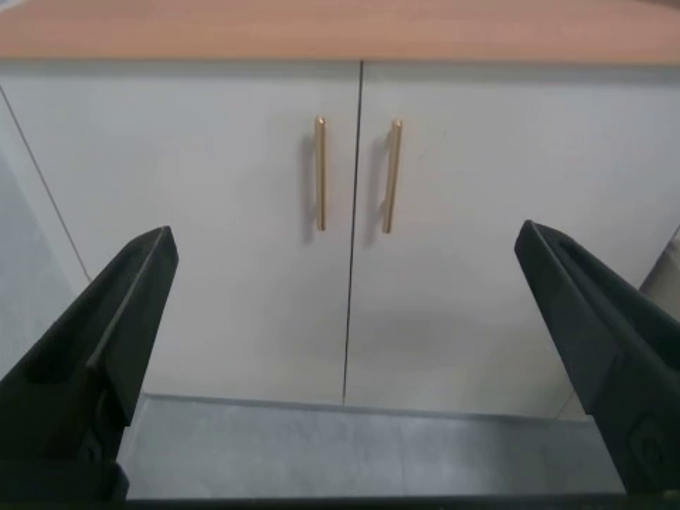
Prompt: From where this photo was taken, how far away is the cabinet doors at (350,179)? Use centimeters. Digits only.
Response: 56

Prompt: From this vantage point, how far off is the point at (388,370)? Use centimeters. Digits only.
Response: 82

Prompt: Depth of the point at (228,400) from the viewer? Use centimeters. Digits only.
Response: 97

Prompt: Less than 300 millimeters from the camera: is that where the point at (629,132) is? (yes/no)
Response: no

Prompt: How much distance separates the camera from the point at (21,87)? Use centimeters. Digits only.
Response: 49

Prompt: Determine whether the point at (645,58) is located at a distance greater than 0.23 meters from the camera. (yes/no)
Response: yes

